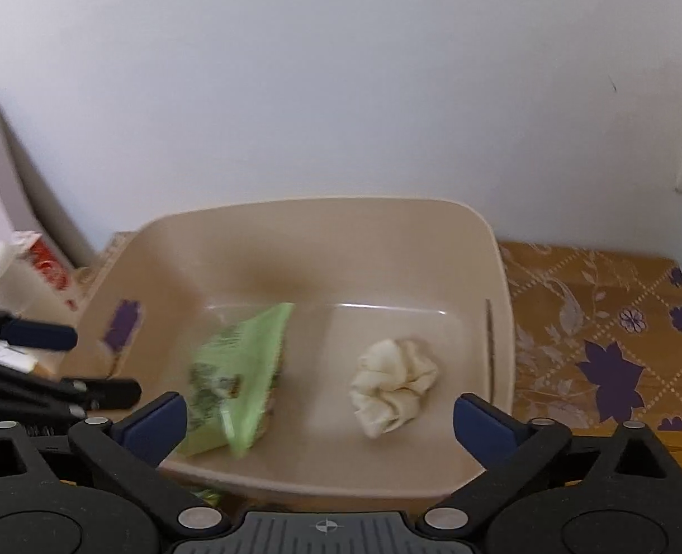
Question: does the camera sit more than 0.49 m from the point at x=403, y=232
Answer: No

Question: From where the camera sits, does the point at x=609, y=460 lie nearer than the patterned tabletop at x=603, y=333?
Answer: Yes

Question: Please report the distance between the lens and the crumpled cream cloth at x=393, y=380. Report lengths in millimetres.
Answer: Approximately 316 mm.

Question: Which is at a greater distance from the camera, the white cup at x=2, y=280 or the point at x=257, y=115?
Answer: The point at x=257, y=115 is the more distant one.

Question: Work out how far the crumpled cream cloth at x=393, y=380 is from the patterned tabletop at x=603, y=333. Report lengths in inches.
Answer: Just about 8 in.

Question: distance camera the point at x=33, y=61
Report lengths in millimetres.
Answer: The depth is 394 mm.

